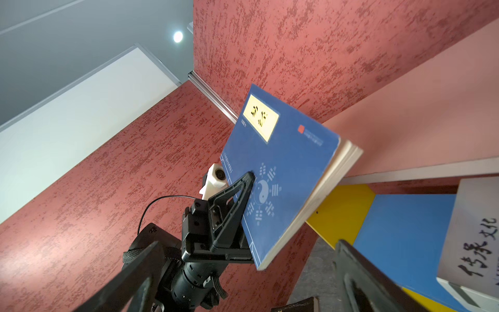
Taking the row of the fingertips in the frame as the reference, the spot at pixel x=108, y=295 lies below it.
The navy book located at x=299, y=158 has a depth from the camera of 5.8 inches.
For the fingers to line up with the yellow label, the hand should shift 0.7 inches to the right.
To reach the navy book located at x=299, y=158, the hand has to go right.
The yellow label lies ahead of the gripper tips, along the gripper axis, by 5.9 inches.
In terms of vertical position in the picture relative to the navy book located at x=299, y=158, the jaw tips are further down.
